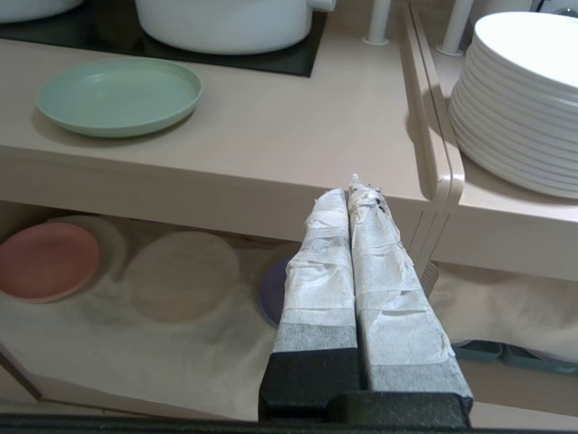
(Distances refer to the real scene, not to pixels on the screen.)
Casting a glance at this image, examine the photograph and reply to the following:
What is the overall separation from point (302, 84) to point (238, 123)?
0.149 m

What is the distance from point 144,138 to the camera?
1.513 ft

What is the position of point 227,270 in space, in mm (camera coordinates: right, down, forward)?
(-130, 115, 838)

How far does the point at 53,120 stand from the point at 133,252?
479 millimetres

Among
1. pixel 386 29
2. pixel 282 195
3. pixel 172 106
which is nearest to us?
pixel 282 195

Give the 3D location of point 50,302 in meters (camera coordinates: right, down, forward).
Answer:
(-0.467, 0.169, 0.788)

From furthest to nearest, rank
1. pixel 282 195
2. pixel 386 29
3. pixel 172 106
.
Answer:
pixel 386 29 → pixel 172 106 → pixel 282 195

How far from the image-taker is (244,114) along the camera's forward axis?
0.512 meters

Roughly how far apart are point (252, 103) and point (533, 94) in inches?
13.26

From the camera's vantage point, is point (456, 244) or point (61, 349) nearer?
point (456, 244)

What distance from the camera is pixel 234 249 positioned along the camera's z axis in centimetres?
88.0

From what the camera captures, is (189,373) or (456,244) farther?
(189,373)

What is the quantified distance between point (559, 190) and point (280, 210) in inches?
12.00

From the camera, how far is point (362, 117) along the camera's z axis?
0.521 meters

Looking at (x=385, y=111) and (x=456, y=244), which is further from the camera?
(x=385, y=111)

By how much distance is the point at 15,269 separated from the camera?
817 millimetres

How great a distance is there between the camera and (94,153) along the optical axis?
0.435 metres

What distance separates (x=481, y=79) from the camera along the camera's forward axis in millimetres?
407

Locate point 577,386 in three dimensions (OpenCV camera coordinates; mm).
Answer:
(604, 354, 758)

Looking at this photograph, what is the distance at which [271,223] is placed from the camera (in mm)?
459

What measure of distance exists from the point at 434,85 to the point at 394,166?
18.9cm

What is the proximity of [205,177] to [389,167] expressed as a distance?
20.7 centimetres

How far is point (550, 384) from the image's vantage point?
29.63 inches
